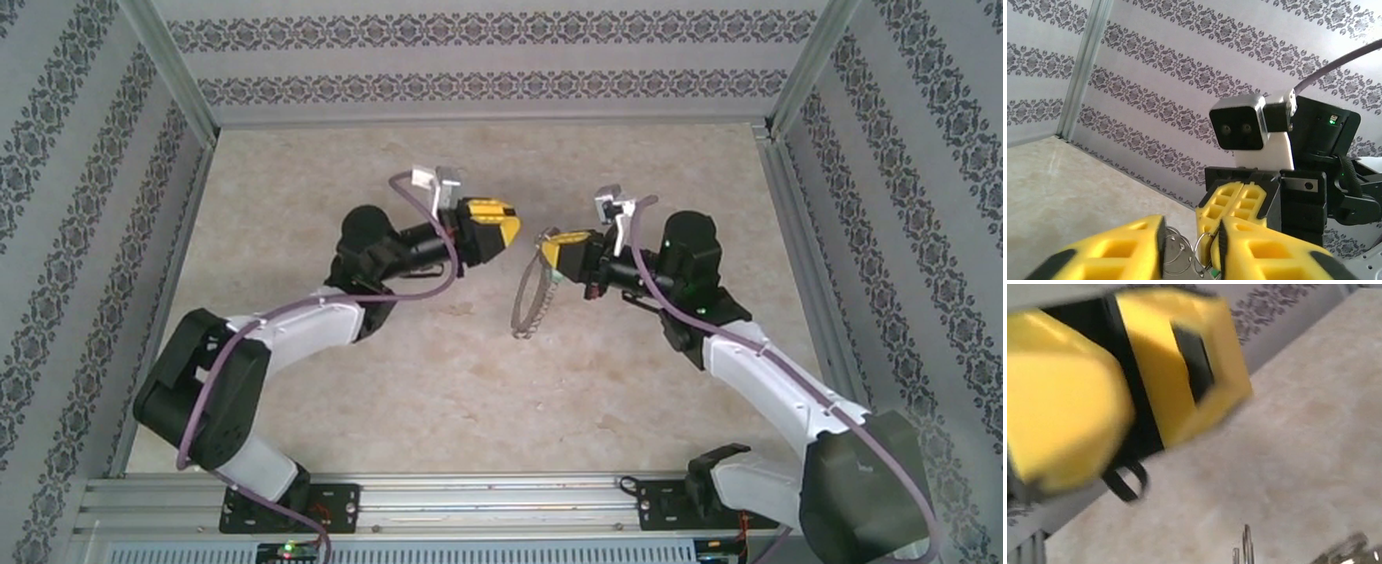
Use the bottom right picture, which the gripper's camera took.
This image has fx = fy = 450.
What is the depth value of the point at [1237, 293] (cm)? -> Estimated at 79.4 cm.
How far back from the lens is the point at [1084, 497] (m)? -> 0.797 m or so.
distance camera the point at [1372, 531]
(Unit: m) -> Roughly 0.391 m from the viewpoint.
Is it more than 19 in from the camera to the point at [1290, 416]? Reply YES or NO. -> YES
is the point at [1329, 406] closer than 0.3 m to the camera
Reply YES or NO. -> NO
